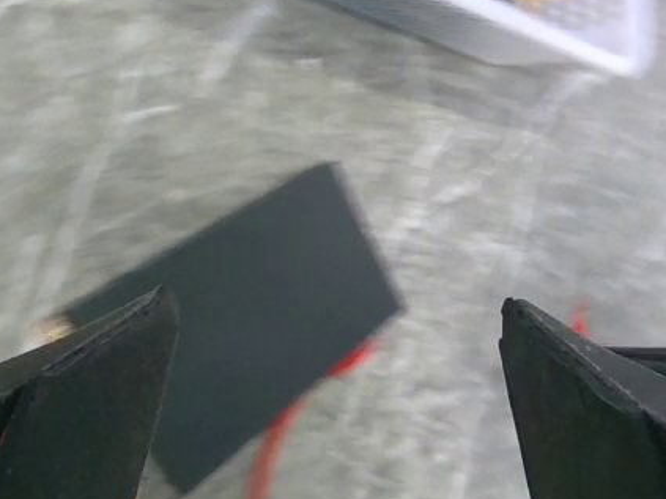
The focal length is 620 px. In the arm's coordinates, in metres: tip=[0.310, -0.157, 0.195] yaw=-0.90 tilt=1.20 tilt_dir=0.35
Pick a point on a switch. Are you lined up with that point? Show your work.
Switch: pixel (254, 310)
Spot straight below the gripper: (108, 333)
Offset right in the image ≈ 0.061 m
Offset up in the image ≈ 0.013 m
Image right, in the arm's axes = (cos(yaw), sin(yaw)) = (cos(-0.90), sin(-0.90)) = (0.622, -0.783)
Image up, in the arm's axes = (-sin(yaw), cos(yaw)) = (0.783, 0.622)
Move = offset right × image right + offset up × image up = 0.061 × (0.622, -0.783) + 0.013 × (0.783, 0.622) = (0.048, -0.040) m
Goal = tip + move = (0.310, -0.157) + (0.048, -0.040) = (0.358, -0.197) m
Distance to move = √(0.048² + (-0.040)²) = 0.062 m
Lined up (within 0.02 m)? 0.062 ≥ 0.02, so no
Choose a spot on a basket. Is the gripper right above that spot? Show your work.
Basket: pixel (490, 11)
Spot straight below the gripper: (108, 333)
Offset right in the image ≈ 0.141 m
Offset up in the image ≈ 0.166 m
Image right, in the arm's axes = (cos(yaw), sin(yaw)) = (cos(-0.90), sin(-0.90)) = (0.622, -0.783)
Image up, in the arm's axes = (-sin(yaw), cos(yaw)) = (0.783, 0.622)
Move = offset right × image right + offset up × image up = 0.141 × (0.622, -0.783) + 0.166 × (0.783, 0.622) = (0.218, -0.007) m
Goal = tip + move = (0.310, -0.157) + (0.218, -0.007) = (0.528, -0.164) m
Distance to move = √(0.218² + (-0.007)²) = 0.218 m
Lined up (within 0.02 m)? 0.218 ≥ 0.02, so no
